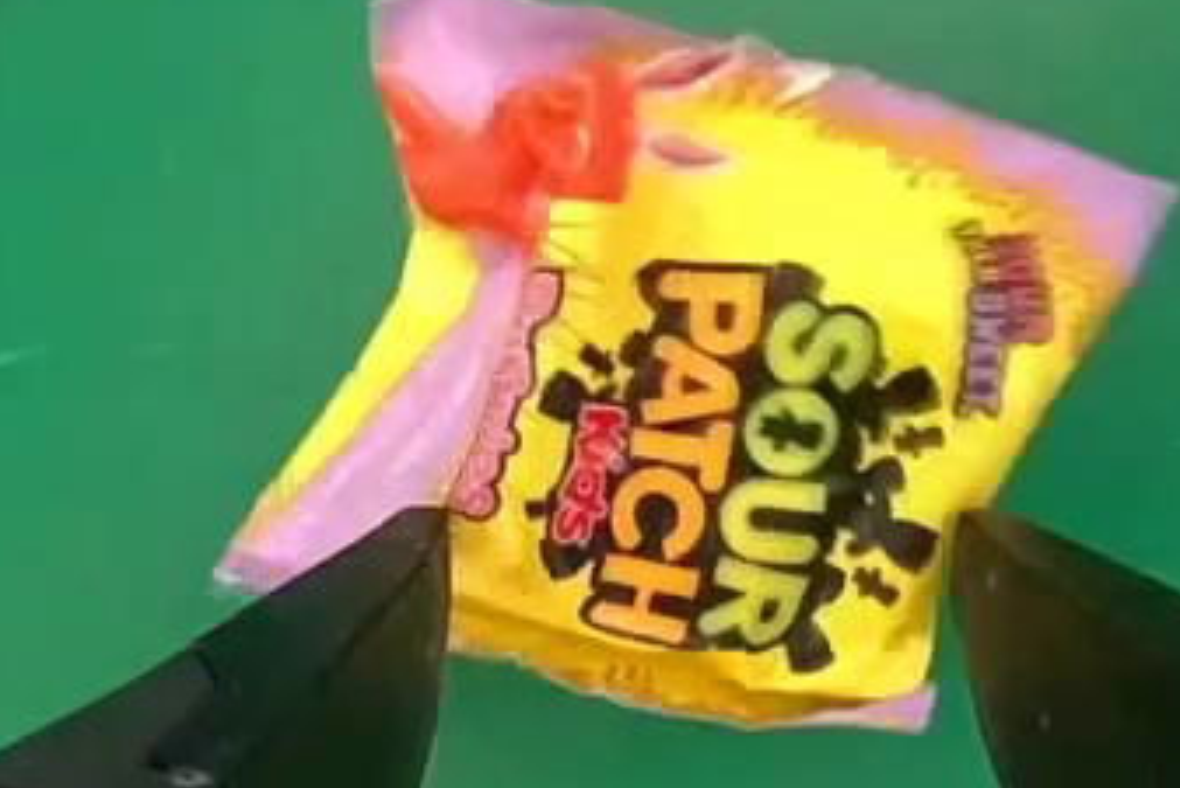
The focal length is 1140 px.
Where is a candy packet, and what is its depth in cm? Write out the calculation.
Pixel: (765, 271)
Opposite edges: (599, 691), (787, 56)
Size in pixels = sqrt((787 - 599)^2 + (691 - 56)^2) = 662 px
Actual size: about 6.3 cm
Depth = focal length * actual size / size in pixels = 1140 * 6.3 / 662 = 10.8 cm
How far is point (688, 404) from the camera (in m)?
0.107
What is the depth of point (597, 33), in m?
0.110
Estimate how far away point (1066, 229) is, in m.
0.110
